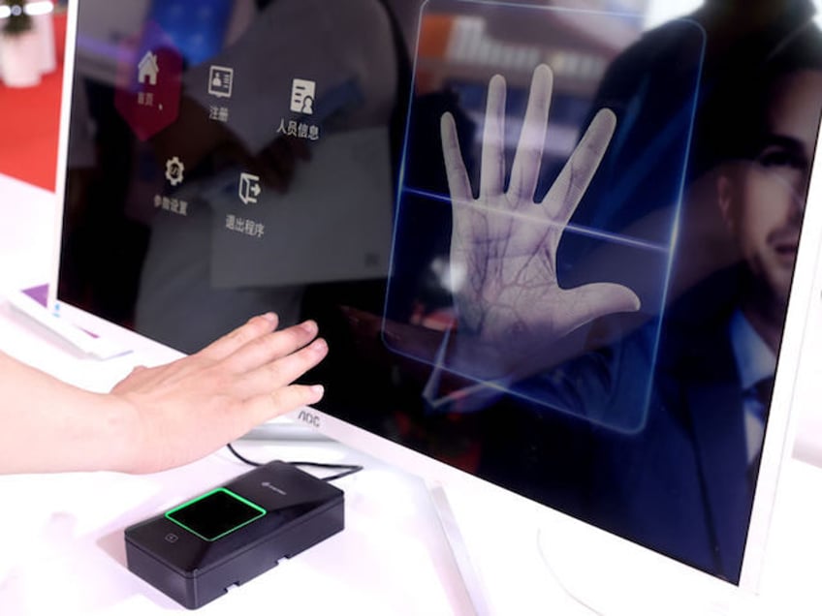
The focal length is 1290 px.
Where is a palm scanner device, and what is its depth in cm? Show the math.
Position in the image: (234, 533)
Opposite edges: (133, 571), (340, 490)
Apparent span = √((340 − 133)² + (571 − 490)²) = 222 px
Actual span ≈ 14.0 cm
Depth = focal length × actual span / apparent span = 1290 × 14.0 / 222 = 81.4 cm
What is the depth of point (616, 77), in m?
0.682
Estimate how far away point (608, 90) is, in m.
0.685
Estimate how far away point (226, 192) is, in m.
0.881
